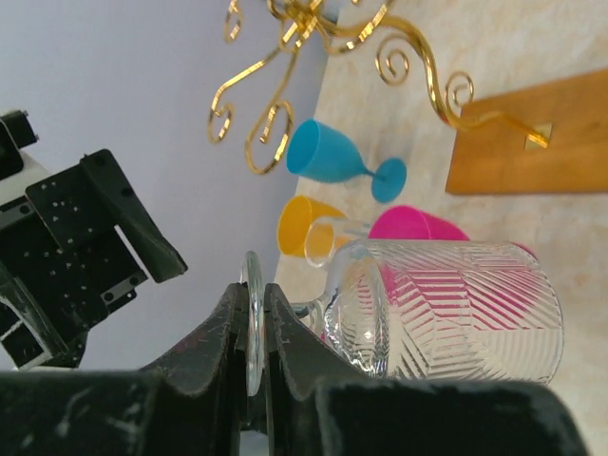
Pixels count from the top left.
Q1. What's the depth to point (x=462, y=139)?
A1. Looks like 21.2 inches.

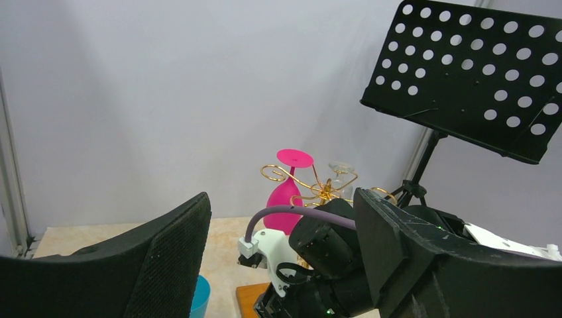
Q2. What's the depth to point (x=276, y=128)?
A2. Looks like 33.2 inches.

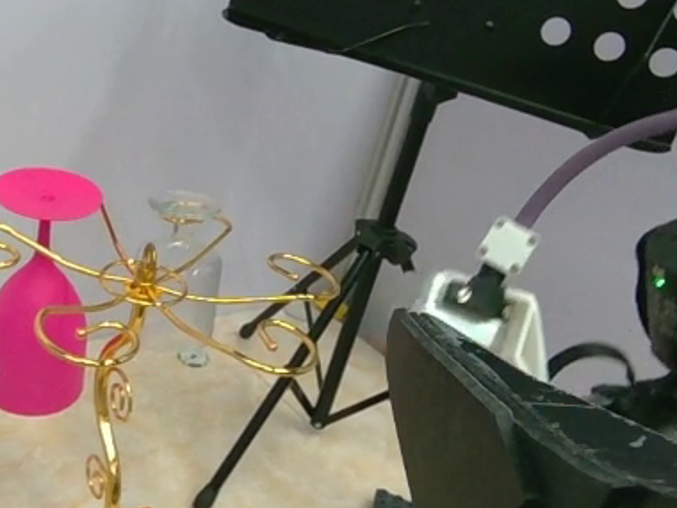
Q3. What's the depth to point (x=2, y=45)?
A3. Looks like 27.5 inches.

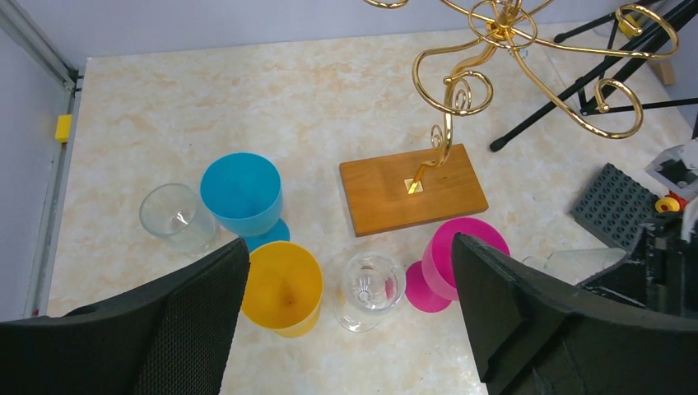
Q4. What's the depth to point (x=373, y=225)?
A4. Looks like 20.8 inches.

